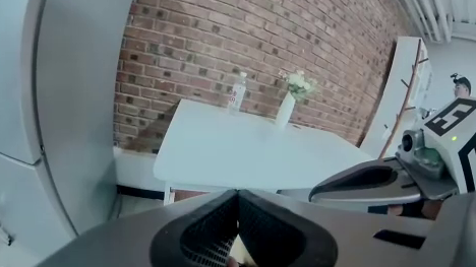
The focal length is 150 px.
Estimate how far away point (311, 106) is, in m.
1.039
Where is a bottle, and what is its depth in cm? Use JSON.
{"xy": [238, 90], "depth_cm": 73.2}
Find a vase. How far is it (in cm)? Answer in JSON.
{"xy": [288, 103], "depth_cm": 80.0}
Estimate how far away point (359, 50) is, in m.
0.990
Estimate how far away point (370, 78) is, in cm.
113.1
